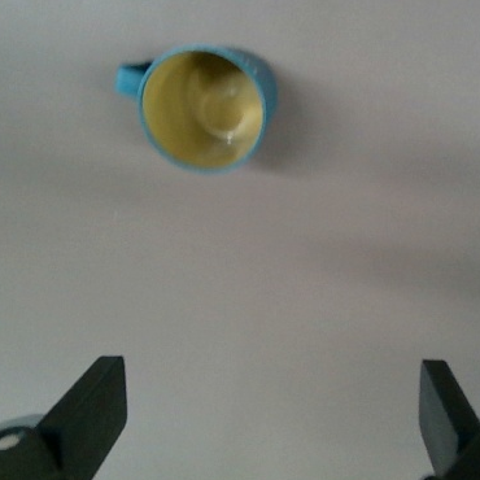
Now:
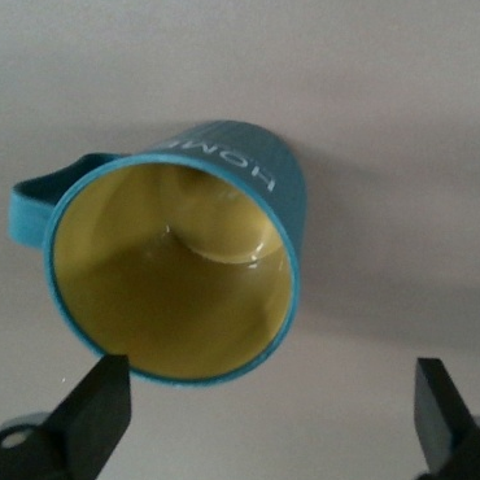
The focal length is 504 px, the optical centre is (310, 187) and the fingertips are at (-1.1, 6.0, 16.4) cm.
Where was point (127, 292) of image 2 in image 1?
[170, 130]
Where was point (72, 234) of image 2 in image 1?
[151, 88]
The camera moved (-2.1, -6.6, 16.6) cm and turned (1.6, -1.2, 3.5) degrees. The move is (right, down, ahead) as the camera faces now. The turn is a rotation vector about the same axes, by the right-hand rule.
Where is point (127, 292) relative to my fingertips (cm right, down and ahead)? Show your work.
Same point in image 1: (170, 130)
Lens distortion: small
Without the rotation = (170, 130) rotated by (-1.6, 1.2, -3.5) degrees = (179, 153)
Parallax in y = 153 - 292 = -139 px
Pixels from centre = 153 - 187 = -34 px
Depth = (focal length · move down - pixels from centre · move ahead) / parallax = (504 · (-6.6) - (-34) · 16.6) / (-139) = (-3326.4 - (-564.4)) / (-139) = -2762 / (-139) = 19.9 cm
Right of the camera = (x - centre x) · depth / focal length = (127 - 310) · 19.9 / 504 = -7.2 cm
Down from the camera = (y - centre y) · depth / focal length = (292 - 187) · 19.9 / 504 = 4.1 cm
From the fingertips = (right, down, depth) - fingertips = (-7.2, 4.1, 19.9) - (-1.1, 6.0, 16.4) = (-6.1, -1.9, 3.5) cm
Would closing now pinch that exact spot? no
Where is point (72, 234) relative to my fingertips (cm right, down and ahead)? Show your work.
Same point in image 1: (151, 88)
Lens distortion: small
Without the rotation = (151, 88) rotated by (-1.6, 1.2, -3.5) degrees = (158, 113)
Parallax in y = 113 - 234 = -121 px
Pixels from centre = 113 - 187 = -74 px
Depth = (focal length · move down - pixels from centre · move ahead) / parallax = (504 · (-6.6) - (-74) · 16.6) / (-121) = (-3326.4 - (-1228.4)) / (-121) = -2098 / (-121) = 17.3 cm
Right of the camera = (x - centre x) · depth / focal length = (72 - 310) · 17.3 / 504 = -8.2 cm
Down from the camera = (y - centre y) · depth / focal length = (234 - 187) · 17.3 / 504 = 1.6 cm
From the fingertips = (right, down, depth) - fingertips = (-8.2, 1.6, 17.3) - (-1.1, 6.0, 16.4) = (-7.1, -4.4, 0.9) cm
Would closing now pinch that exact spot? no
